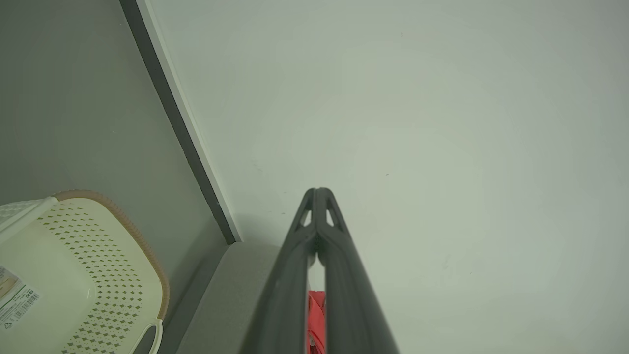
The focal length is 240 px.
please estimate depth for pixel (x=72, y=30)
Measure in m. Around 0.406 m.
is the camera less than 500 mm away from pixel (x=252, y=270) No.
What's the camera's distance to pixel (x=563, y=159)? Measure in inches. Around 20.8 in.
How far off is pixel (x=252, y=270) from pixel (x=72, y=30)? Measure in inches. Around 26.0 in.
